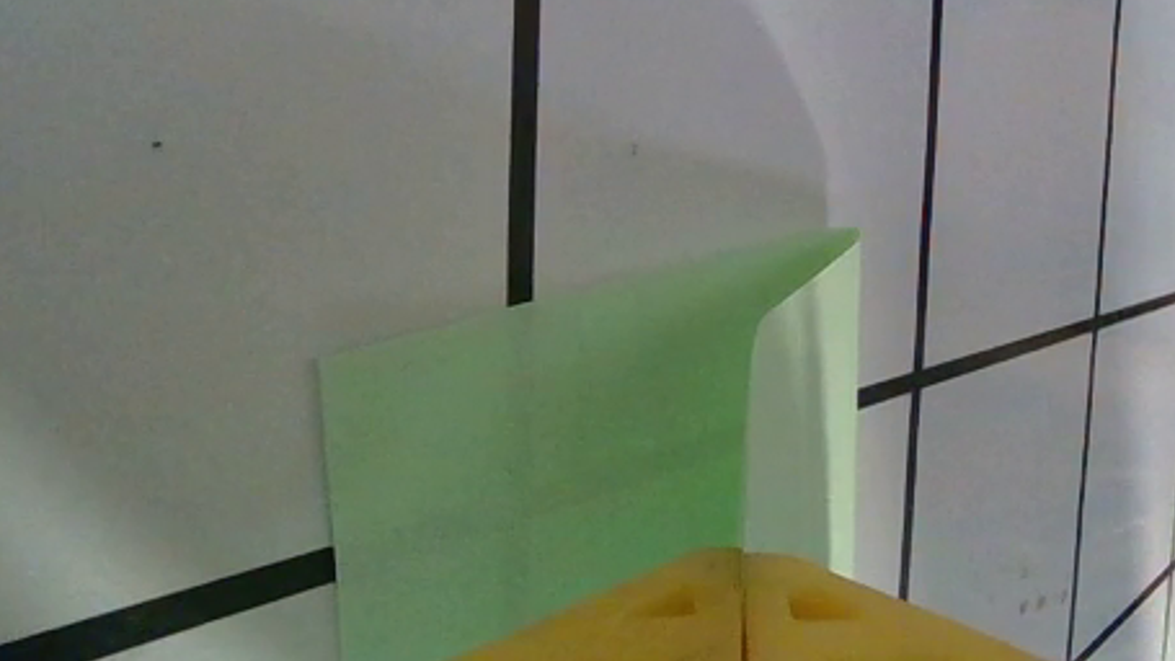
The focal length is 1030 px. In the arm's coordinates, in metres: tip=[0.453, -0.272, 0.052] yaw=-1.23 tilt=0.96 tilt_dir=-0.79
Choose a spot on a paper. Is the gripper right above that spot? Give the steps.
Paper: at (566, 435)
Spot straight below the gripper: (461, 508)
Error right in the picture: about 0.017 m
Error up in the picture: about 0.006 m
Picture right, in the arm's axes = (cos(yaw), sin(yaw)) = (cos(-1.23), sin(-1.23)) = (0.334, -0.942)
Picture up, in the arm's axes = (-sin(yaw), cos(yaw)) = (0.942, 0.334)
Move = error right * picture right + error up * picture up = 0.017 * (0.334, -0.942) + 0.006 * (0.942, 0.334) = (0.011, -0.014) m
Target = tip + move = (0.453, -0.272) + (0.011, -0.014) = (0.464, -0.286) m
Distance to move = sqrt(0.011^2 + (-0.014)^2) = 0.018 m
Lined up (within 0.02 m)? 0.018 < 0.02, so yes
